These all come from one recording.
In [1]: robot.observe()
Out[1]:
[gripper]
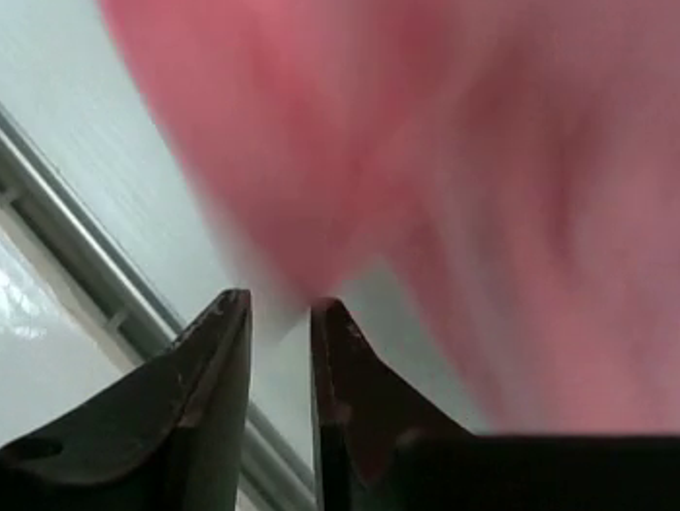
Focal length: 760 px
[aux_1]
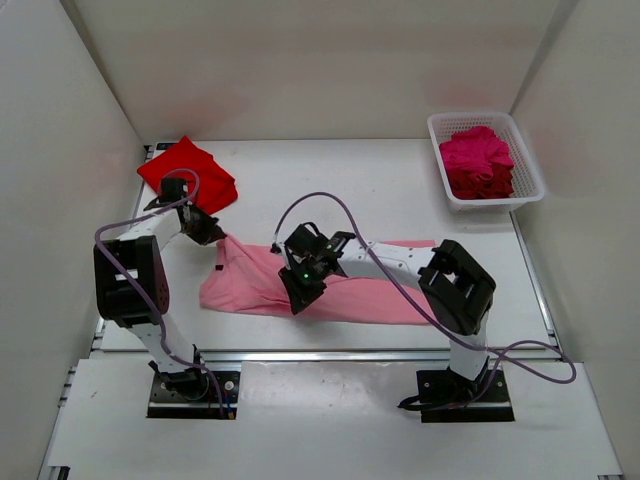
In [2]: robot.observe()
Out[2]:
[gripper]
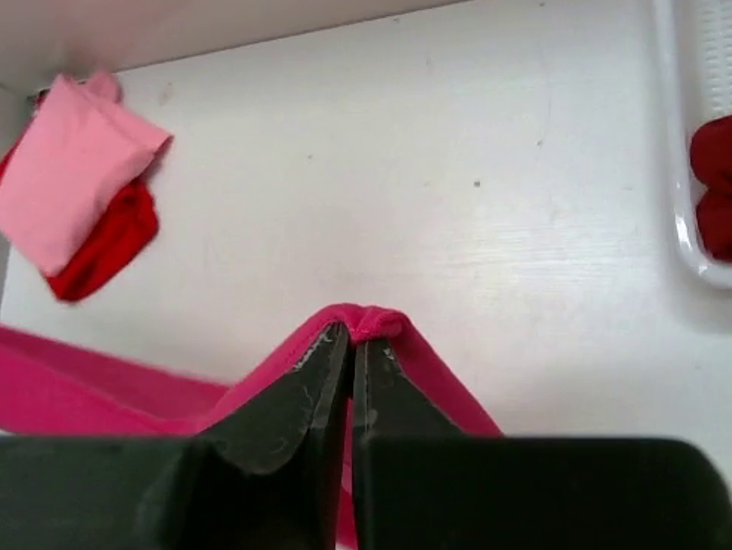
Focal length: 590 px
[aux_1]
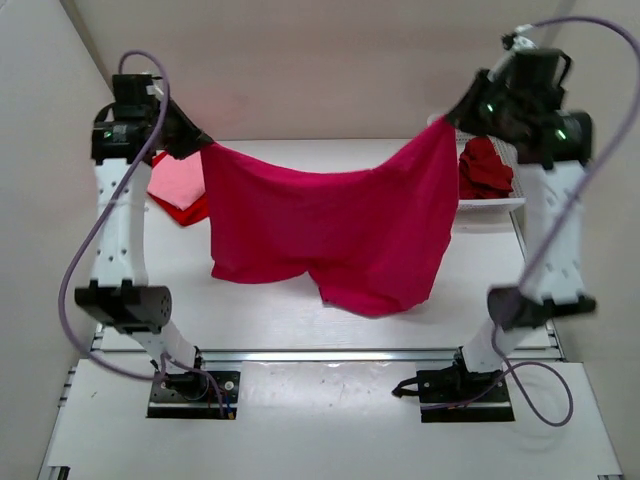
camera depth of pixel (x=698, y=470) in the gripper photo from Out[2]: 1.3 inches
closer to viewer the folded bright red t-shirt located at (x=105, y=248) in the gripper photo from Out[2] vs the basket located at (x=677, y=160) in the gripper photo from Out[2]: the basket
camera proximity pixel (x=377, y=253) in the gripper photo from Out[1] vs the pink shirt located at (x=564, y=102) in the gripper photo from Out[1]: the pink shirt located at (x=564, y=102) in the gripper photo from Out[1]
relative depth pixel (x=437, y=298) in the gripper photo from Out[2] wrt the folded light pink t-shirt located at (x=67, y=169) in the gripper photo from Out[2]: -6.7 inches
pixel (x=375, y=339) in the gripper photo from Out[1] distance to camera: 7.8 inches
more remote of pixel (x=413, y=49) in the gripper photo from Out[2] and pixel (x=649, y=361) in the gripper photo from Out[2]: pixel (x=413, y=49) in the gripper photo from Out[2]
